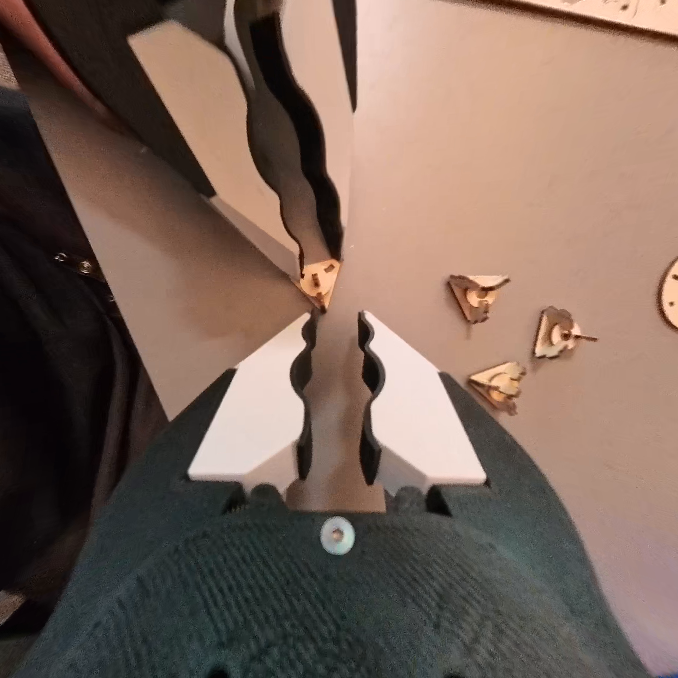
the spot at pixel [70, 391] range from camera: 207 mm.
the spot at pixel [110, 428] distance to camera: 235 mm.
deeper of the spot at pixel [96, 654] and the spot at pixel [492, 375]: The spot at pixel [492, 375].
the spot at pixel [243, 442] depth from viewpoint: 70 mm.
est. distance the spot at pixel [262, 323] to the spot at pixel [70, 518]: 233 mm.
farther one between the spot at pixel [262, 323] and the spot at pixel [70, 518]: The spot at pixel [70, 518].
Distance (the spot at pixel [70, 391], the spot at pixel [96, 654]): 235 mm.
